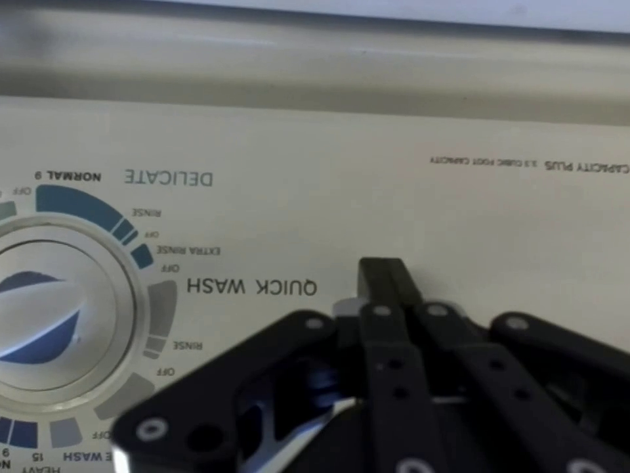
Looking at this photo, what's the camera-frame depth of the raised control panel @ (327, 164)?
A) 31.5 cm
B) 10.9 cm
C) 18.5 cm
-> C
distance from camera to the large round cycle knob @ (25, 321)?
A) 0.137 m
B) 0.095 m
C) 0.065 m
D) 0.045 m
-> A
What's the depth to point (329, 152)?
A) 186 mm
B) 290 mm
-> A
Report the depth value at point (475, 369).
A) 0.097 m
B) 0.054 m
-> A
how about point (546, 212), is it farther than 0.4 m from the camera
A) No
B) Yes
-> A
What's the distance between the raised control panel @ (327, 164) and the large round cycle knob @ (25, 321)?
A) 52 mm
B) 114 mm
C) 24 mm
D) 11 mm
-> B
